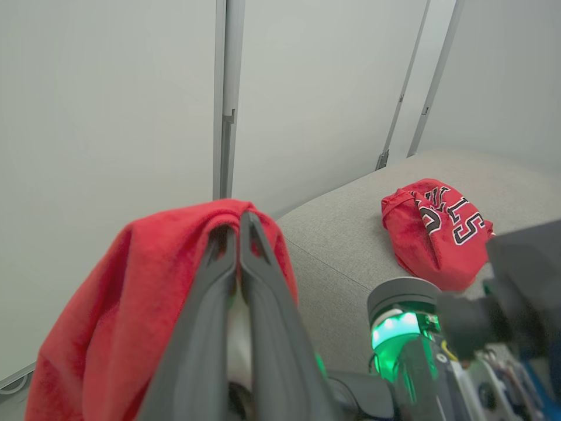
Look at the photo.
[request] Which of the lettered garment at column 432, row 228 and the surface at column 137, row 175 is at the greater distance from the camera? Tell me briefly.
[reply] The surface at column 137, row 175.
[request] What's the straight distance from the lettered garment at column 432, row 228 over to the surface at column 281, row 129? Tell me briefly.
[reply] Approximately 53.0 centimetres.
[request] does the surface at column 501, row 180 exceed 200 centimetres in distance from the camera
Yes or no?
[reply] no
[request] Say the depth of the surface at column 196, row 116. Tell me briefly.
[reply] 58.1 centimetres from the camera.
[request] Estimate depth: the surface at column 159, row 25. Tell me briefly.
[reply] Estimated at 44.9 centimetres.
[request] What is the distance between the camera and the surface at column 388, row 243? Tell me briefly.
[reply] Roughly 49.1 centimetres from the viewpoint.
[request] Checking: how far is the surface at column 501, row 180 from the surface at column 137, row 175? Answer in a sentence.
[reply] The distance is about 91.4 centimetres.
[request] What is the Euclidean distance between the surface at column 388, row 243 and the surface at column 299, row 127? Tell me briefly.
[reply] About 52.7 centimetres.
